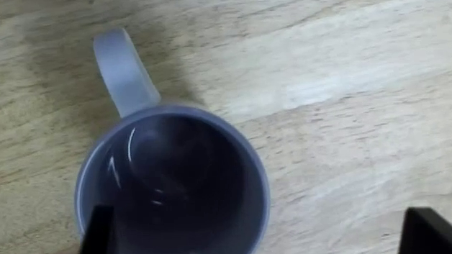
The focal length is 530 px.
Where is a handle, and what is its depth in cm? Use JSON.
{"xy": [133, 92], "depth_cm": 23.9}
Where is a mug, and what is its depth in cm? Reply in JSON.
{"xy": [171, 168], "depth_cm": 34.8}
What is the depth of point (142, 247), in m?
0.271
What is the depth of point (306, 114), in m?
0.345
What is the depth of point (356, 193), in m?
0.357
